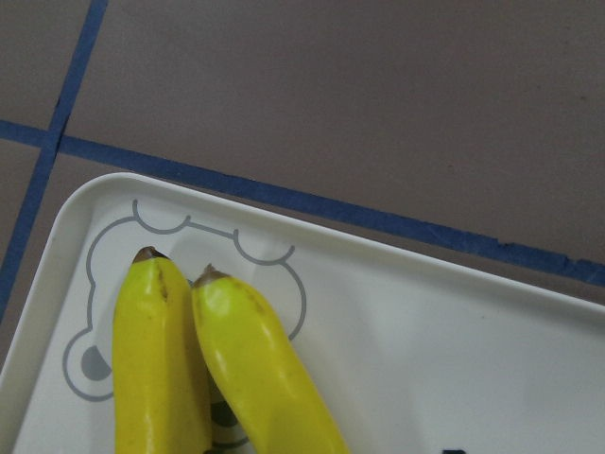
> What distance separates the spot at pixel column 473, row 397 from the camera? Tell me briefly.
Around 19.3cm.
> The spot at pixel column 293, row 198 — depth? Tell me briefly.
Roughly 21.6cm.
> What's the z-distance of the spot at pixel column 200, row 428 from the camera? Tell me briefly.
Roughly 18.2cm.
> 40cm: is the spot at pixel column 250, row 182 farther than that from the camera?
No.
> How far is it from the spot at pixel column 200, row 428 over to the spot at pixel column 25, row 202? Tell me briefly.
About 15.0cm apart.
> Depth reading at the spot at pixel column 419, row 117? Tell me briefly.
Somewhere near 21.5cm.
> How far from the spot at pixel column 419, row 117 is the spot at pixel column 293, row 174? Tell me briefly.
About 6.7cm, straight-line.
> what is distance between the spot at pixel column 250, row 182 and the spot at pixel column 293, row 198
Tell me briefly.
About 2.4cm, straight-line.
